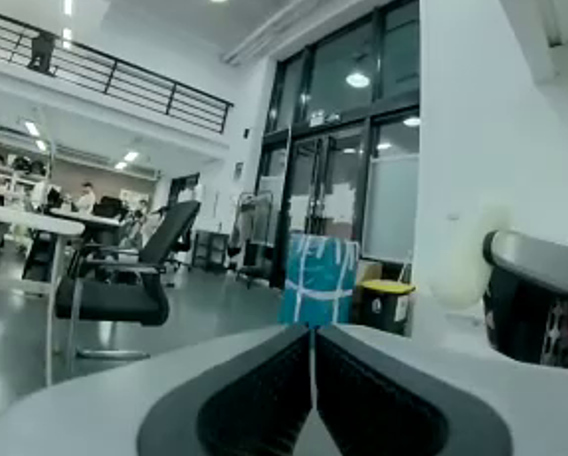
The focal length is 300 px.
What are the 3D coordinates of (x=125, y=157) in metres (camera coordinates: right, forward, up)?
(-4.255, 7.482, 1.765)

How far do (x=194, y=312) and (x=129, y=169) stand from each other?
6.748 metres

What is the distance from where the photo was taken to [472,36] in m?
2.317

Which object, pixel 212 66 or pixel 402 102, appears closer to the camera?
pixel 402 102

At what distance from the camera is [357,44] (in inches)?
165.31

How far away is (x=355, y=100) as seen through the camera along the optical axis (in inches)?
161.23

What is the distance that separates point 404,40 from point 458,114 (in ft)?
6.285

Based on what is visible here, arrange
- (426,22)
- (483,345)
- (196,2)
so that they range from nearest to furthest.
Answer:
(483,345)
(426,22)
(196,2)

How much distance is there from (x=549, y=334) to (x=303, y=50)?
6.039 metres

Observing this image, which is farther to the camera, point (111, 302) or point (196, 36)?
point (196, 36)

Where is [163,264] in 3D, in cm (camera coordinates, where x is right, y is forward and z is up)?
(-54.1, 133.0, -17.1)

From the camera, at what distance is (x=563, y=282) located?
0.472ft

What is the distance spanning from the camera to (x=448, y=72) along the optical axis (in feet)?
8.322

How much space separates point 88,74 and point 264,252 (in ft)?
15.875

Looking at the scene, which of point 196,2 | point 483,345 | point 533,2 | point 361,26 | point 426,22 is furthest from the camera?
point 196,2

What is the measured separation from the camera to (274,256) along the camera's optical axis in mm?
5026

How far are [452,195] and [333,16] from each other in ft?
12.113

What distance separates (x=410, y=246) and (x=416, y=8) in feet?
11.313

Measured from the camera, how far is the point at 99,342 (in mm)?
1905

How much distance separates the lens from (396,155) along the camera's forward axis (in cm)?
344.1

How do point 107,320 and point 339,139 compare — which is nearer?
point 107,320

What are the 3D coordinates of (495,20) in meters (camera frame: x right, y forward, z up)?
(2.095, 2.096, 2.031)

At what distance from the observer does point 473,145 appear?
2330 millimetres
